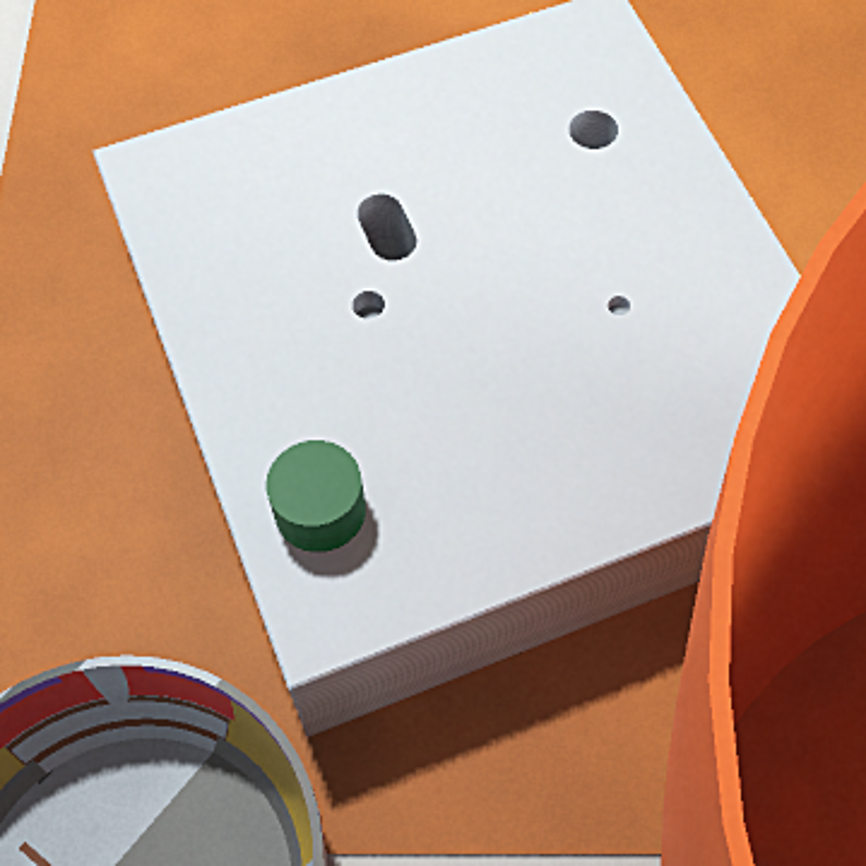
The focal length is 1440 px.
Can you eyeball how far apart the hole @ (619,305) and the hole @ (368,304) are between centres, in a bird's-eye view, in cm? 5.3
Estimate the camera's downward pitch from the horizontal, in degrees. 62
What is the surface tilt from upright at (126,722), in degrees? 27
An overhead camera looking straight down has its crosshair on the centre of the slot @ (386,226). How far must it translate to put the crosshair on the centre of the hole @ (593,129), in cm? 5.4
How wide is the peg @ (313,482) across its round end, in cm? 1.8
